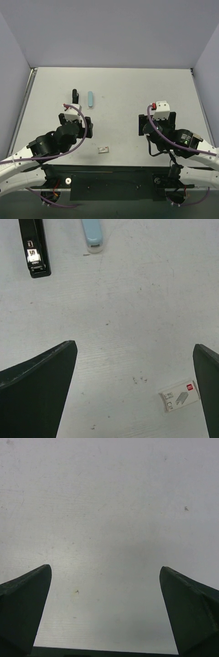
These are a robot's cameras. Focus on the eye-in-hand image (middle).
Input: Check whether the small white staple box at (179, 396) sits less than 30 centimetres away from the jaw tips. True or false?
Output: True.
